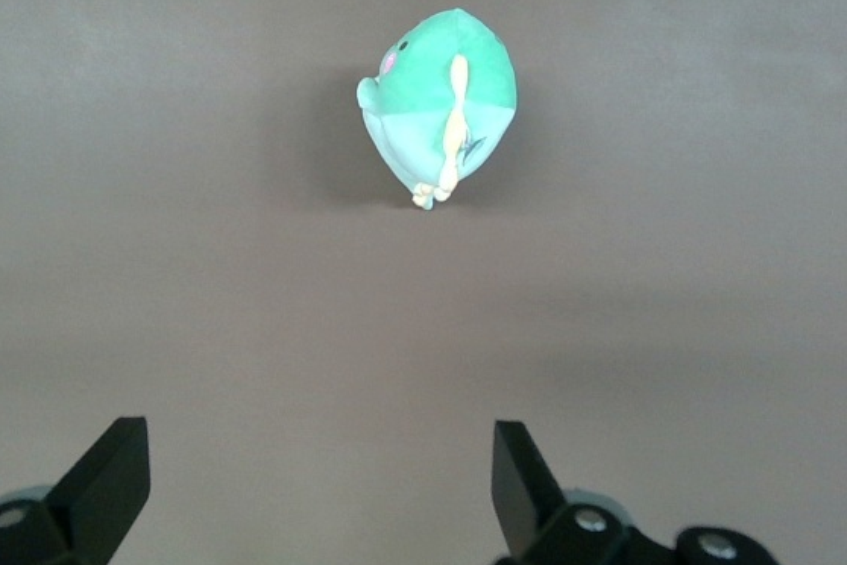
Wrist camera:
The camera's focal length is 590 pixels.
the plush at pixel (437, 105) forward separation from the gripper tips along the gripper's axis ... 10.1 in.
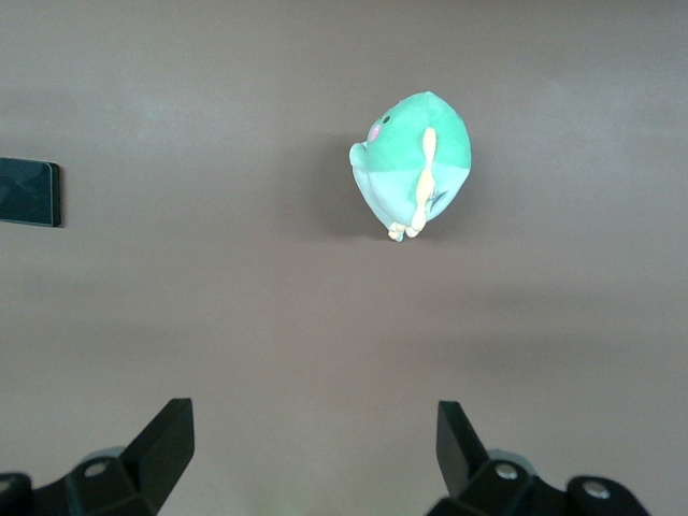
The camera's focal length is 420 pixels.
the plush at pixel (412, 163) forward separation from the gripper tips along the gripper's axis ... 9.0 in.
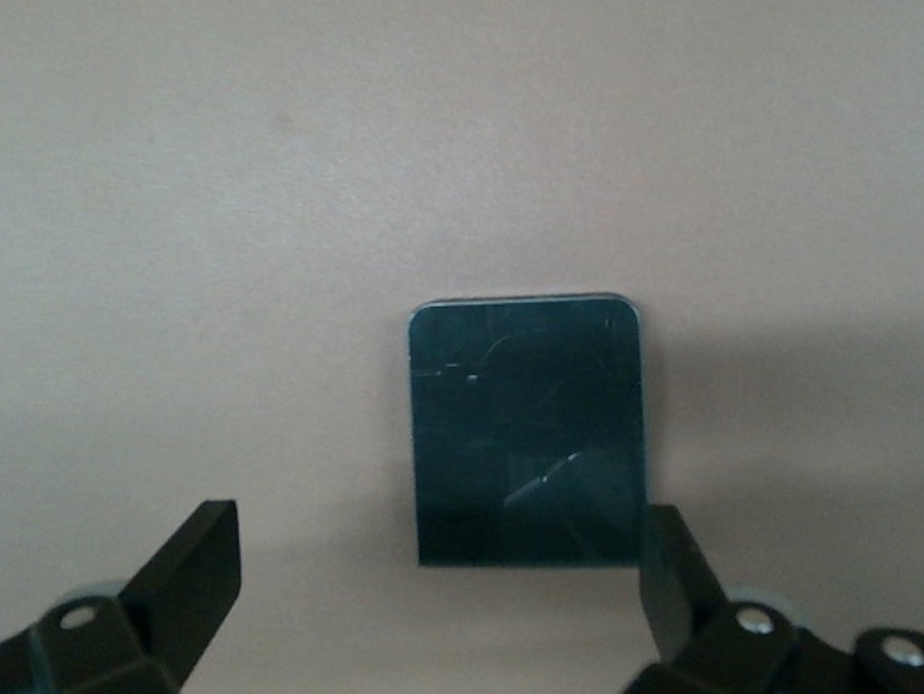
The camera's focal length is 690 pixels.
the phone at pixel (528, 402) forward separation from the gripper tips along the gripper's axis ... 1.9 in.
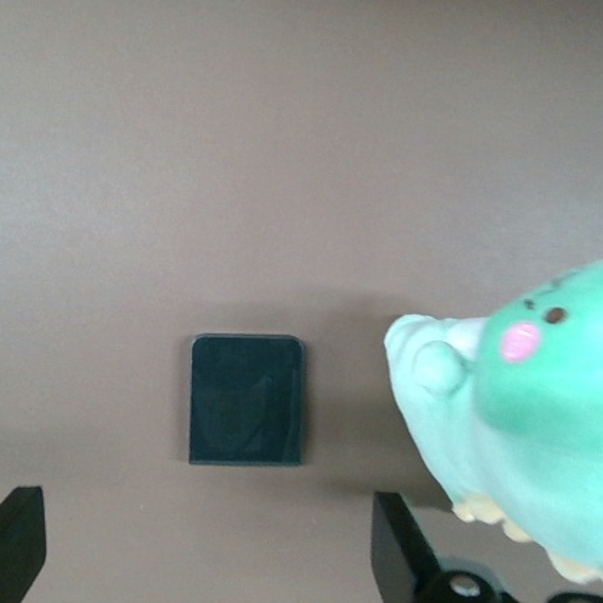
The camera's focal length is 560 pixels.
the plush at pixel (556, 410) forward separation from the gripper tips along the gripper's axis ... 1.8 in.
